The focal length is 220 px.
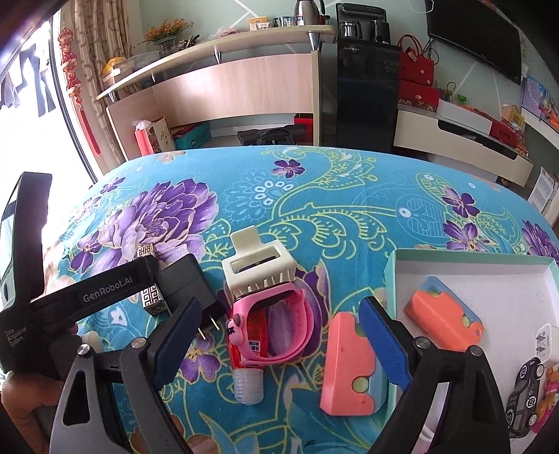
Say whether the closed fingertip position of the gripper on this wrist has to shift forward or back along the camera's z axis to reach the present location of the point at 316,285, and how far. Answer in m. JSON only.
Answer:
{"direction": "forward", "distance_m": 0.040}

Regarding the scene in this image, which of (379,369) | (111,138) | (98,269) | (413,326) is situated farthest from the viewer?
(111,138)

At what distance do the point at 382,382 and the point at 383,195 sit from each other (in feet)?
0.657

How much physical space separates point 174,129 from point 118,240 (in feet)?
4.954

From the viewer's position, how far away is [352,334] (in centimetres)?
12.1

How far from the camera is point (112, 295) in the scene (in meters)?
0.100

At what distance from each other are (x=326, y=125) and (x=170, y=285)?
1344 millimetres

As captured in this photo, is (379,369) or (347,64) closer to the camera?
(379,369)

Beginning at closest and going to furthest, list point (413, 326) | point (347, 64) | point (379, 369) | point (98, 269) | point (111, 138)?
point (379, 369) → point (413, 326) → point (98, 269) → point (347, 64) → point (111, 138)

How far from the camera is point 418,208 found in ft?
0.687

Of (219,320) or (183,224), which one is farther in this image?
(183,224)

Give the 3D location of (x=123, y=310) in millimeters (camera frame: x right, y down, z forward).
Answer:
(-149, 68, 159)

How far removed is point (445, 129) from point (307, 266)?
1.318 meters

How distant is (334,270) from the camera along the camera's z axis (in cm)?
17.6

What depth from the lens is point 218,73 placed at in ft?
3.312

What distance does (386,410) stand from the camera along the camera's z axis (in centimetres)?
9.4

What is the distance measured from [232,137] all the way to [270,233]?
154.9 cm

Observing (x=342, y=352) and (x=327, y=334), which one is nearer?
(x=342, y=352)

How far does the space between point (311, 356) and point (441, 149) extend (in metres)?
1.375

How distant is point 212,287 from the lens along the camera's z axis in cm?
17.5

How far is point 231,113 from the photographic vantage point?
48.82 inches

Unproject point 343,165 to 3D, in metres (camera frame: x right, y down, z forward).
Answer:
(0.089, -0.103, 0.271)

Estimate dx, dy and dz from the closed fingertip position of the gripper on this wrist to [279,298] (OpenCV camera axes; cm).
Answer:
(-0.1, 0.4, 1.4)

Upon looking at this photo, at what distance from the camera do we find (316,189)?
24.1 centimetres

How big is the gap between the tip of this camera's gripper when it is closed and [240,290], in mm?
33

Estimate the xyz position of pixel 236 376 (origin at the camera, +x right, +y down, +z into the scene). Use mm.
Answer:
(-26, 85, 113)

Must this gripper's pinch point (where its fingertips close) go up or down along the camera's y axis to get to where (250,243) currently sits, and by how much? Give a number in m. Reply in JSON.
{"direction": "up", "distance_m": 0.034}
